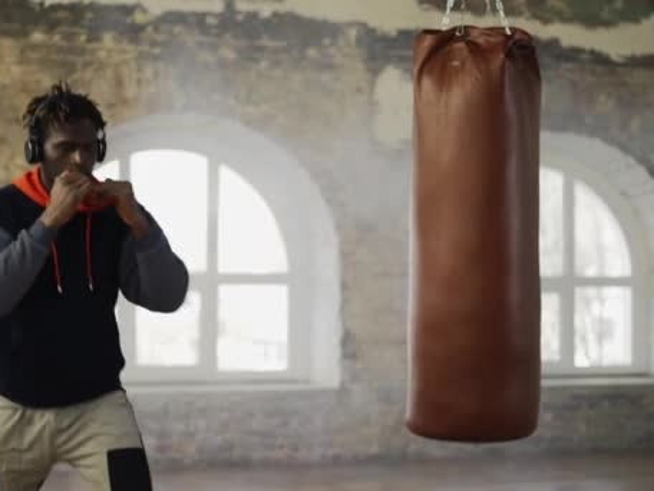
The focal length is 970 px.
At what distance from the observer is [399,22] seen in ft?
16.3

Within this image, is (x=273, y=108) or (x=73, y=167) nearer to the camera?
(x=73, y=167)

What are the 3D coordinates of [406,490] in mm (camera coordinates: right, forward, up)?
(354, 4326, -1086)

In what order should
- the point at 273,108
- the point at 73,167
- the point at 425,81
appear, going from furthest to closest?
the point at 273,108, the point at 425,81, the point at 73,167

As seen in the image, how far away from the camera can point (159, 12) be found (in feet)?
15.5

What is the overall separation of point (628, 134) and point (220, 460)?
2.73 meters

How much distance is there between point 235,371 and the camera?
5230 mm

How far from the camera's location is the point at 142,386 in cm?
501

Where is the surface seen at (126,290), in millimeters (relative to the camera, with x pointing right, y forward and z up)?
(-511, 2491, -115)

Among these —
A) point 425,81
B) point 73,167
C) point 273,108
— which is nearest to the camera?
point 73,167

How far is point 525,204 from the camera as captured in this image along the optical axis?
9.09 feet

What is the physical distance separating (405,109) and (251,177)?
0.90m

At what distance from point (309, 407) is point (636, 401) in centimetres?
180

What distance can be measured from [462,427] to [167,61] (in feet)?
8.85

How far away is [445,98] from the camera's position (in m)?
2.75

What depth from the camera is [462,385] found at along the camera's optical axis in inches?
107

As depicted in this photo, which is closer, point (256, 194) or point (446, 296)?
point (446, 296)

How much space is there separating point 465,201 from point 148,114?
7.79 ft

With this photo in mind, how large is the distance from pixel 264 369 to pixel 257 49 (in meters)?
1.70

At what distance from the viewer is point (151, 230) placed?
2.40 m

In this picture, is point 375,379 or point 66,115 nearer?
point 66,115

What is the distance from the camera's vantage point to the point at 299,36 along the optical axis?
4.86m

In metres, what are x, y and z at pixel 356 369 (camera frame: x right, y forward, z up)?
(0.15, 4.91, -0.63)
